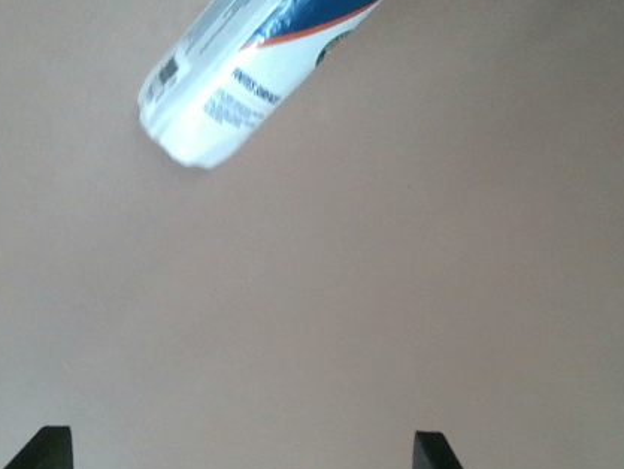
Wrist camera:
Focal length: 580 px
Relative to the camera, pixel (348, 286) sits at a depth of 49 centimetres.
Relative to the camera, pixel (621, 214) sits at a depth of 45 centimetres.
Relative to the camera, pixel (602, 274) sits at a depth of 48 centimetres.
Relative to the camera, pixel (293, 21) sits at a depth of 32 centimetres.
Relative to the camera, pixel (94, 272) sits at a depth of 50 centimetres.
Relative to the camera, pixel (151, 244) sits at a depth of 48 centimetres.
